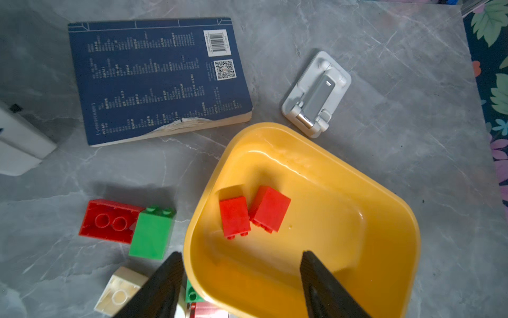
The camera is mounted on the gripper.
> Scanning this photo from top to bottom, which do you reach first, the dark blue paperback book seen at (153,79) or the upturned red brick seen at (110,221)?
the dark blue paperback book
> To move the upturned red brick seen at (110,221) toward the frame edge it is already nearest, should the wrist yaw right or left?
right
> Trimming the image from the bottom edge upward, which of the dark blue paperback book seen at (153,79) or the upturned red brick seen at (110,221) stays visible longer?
the dark blue paperback book
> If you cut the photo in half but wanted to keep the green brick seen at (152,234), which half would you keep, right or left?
left
